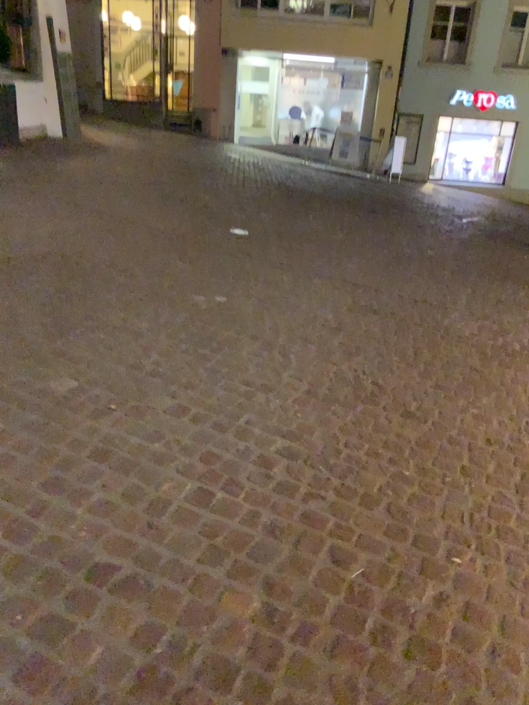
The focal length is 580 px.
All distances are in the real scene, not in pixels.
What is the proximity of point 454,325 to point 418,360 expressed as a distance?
2.75 feet

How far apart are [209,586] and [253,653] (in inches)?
9.4

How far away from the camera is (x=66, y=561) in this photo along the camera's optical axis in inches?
64.8

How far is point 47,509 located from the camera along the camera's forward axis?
1844 mm

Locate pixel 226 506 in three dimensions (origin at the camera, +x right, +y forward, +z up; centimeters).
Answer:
(-13, 195, -54)

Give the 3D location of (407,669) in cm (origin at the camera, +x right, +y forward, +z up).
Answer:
(36, 146, -81)

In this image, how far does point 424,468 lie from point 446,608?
0.74 metres

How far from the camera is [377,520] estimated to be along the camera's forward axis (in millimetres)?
1983

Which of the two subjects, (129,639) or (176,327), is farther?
(176,327)

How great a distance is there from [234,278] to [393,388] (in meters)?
1.77

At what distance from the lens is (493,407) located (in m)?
2.92

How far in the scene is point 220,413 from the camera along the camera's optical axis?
2.50 m

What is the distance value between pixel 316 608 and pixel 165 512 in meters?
0.58

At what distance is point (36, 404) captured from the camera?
239 centimetres

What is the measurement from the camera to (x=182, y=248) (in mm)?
4934

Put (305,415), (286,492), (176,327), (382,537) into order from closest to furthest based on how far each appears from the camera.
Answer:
(382,537)
(286,492)
(305,415)
(176,327)

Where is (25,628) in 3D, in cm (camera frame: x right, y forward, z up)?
(-59, 144, -70)

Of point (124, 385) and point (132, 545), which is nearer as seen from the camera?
point (132, 545)

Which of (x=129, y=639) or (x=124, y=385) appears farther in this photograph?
(x=124, y=385)

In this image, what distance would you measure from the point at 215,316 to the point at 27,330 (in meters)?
1.07

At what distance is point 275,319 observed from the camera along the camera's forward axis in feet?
12.0

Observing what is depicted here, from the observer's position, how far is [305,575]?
1.71 meters

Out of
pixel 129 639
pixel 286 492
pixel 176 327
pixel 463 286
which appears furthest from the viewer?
pixel 463 286
